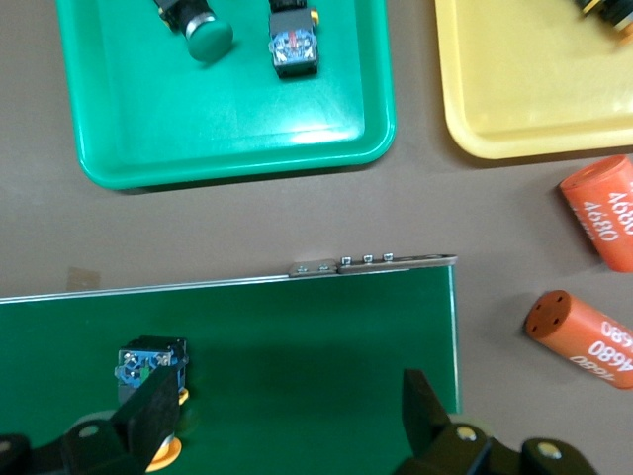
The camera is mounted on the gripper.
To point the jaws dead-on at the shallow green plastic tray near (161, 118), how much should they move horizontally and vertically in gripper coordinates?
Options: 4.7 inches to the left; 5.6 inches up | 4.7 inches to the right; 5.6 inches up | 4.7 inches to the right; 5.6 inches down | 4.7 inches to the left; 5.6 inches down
4.7 inches to the left; 5.6 inches up
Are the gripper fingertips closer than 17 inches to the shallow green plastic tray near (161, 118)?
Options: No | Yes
Yes
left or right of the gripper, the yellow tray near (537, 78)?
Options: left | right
right
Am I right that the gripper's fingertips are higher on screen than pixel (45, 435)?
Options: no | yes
yes
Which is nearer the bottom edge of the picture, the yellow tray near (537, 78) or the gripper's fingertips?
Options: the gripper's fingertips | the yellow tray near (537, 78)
the gripper's fingertips
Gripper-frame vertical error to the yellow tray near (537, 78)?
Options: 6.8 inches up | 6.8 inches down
6.8 inches up
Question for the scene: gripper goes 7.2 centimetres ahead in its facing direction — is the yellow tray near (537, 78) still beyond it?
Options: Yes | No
Yes
